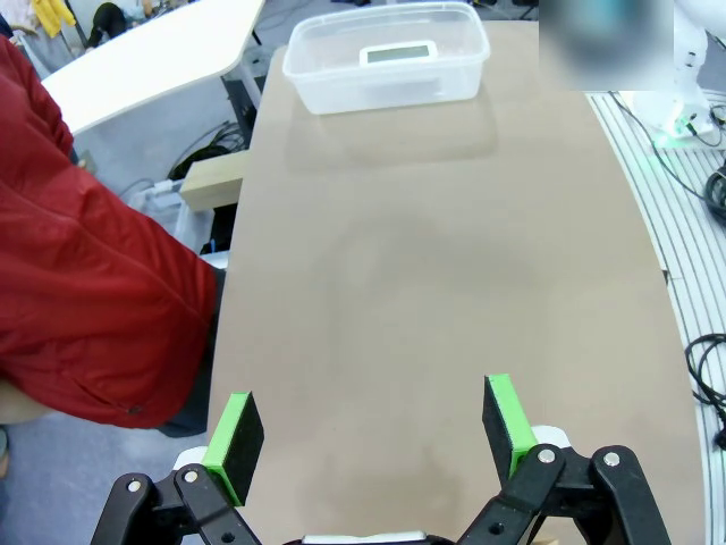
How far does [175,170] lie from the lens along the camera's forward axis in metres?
1.908

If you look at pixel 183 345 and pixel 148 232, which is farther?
pixel 183 345

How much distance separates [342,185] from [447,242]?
181mm

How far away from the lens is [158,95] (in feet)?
2.774

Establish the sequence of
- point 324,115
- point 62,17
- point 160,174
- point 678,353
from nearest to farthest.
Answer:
point 678,353 → point 324,115 → point 160,174 → point 62,17

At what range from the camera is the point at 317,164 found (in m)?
0.621

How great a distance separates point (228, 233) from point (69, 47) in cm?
345.0

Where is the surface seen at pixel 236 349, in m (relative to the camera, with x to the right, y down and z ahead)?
(-0.165, 0.089, 0.504)

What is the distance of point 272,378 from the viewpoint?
1.571ft

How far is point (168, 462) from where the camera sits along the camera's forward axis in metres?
1.361

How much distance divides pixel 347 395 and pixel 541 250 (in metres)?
0.301

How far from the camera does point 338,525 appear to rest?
15.38 inches

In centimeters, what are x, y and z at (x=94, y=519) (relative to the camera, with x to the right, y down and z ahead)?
(-115.4, 101.9, 126.0)

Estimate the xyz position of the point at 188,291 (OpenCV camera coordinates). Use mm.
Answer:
(-293, 20, 639)

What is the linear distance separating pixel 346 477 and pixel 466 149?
0.479 metres

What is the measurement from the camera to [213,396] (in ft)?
1.567

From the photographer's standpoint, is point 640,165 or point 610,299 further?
point 640,165

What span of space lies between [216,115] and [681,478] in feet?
8.348

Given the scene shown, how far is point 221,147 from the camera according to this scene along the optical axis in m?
1.970

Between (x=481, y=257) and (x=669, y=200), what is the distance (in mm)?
478

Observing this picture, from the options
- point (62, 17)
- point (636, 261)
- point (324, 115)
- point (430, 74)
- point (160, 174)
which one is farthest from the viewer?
point (62, 17)

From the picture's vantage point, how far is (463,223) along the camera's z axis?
0.532 meters

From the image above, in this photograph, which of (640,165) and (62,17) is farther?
(62,17)
